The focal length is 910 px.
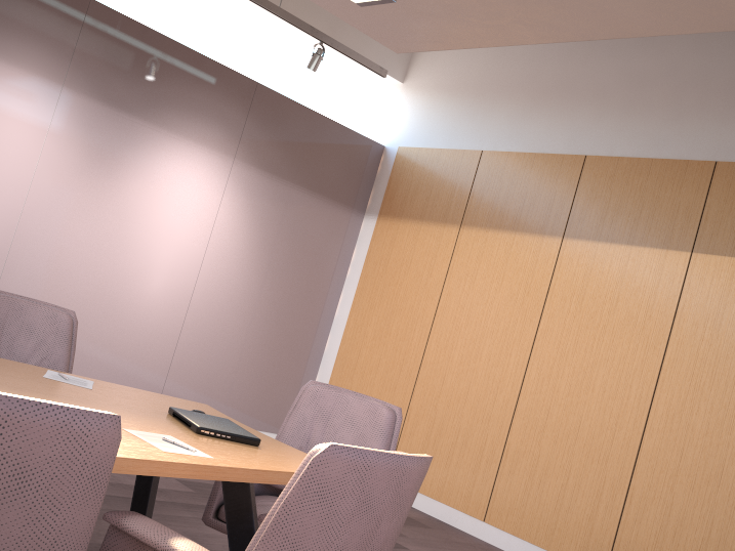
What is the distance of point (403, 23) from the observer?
551 centimetres

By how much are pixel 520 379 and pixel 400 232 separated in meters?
2.02

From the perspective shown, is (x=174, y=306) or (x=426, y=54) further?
(x=426, y=54)

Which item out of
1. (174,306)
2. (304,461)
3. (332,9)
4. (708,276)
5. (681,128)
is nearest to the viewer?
(304,461)

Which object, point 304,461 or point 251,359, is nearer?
point 304,461

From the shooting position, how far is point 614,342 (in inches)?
252

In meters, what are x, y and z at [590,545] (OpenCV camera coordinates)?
(1.51, 1.83, 6.12)

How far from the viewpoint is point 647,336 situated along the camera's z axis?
245 inches

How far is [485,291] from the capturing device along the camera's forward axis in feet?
24.2

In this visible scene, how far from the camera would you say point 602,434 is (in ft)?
20.6

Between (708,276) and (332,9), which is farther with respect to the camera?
(708,276)

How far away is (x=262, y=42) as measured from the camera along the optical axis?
8.13 meters

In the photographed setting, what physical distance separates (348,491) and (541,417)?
4.85 meters

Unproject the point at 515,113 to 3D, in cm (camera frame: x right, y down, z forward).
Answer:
(125, -137, 767)

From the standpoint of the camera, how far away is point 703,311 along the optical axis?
5974 millimetres

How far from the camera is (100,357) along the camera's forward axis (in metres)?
7.19

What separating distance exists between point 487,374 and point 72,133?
12.0 feet

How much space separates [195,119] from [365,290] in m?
2.22

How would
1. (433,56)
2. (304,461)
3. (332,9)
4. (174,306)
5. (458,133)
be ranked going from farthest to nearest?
(433,56) > (458,133) > (174,306) > (332,9) > (304,461)

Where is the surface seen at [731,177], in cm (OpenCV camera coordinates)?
(245, -66, 608)

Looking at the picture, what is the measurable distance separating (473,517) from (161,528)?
16.7 ft

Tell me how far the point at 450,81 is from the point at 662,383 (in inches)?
143

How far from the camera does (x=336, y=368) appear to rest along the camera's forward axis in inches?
333
